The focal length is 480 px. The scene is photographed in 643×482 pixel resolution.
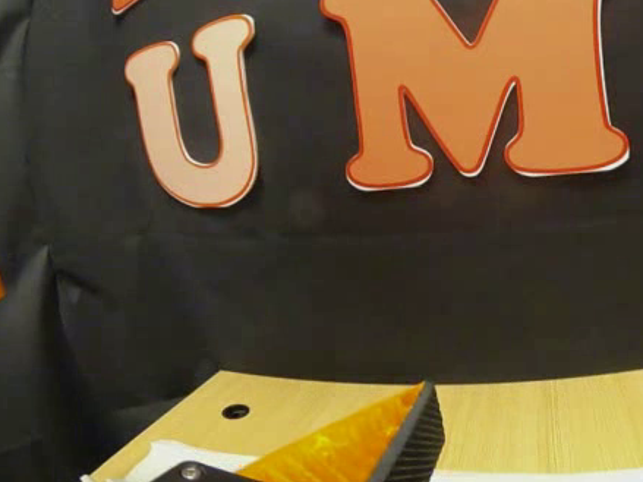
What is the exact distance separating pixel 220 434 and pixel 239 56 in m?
0.669

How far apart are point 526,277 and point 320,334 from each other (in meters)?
0.361

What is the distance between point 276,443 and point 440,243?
1.473 ft

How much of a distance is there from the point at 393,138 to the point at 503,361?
409mm

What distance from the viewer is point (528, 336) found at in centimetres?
62.6

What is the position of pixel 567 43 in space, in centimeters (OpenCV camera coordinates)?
(26.0, -25.7, 42.9)

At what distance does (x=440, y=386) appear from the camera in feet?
2.406

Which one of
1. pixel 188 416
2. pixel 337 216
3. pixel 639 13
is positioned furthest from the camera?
pixel 188 416

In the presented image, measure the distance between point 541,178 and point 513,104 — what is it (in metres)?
0.110

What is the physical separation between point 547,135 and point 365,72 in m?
0.243

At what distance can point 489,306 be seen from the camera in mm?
627

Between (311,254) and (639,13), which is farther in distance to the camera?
(311,254)

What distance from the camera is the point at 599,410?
0.535 m

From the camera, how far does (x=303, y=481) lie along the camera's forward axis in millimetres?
106

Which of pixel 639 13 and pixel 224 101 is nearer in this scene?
pixel 639 13

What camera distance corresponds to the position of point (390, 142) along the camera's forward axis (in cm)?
57.6

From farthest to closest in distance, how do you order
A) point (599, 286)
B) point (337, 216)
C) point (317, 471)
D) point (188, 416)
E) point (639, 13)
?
point (188, 416) > point (337, 216) > point (599, 286) > point (639, 13) > point (317, 471)

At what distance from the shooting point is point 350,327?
0.747 m

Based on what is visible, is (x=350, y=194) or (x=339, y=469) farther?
(x=350, y=194)

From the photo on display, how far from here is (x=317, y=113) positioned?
2.047 feet

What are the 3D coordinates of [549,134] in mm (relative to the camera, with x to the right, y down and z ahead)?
(262, -143, 484)

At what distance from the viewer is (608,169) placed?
47.3cm

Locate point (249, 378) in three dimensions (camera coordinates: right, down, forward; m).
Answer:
(-0.171, 0.308, 0.925)
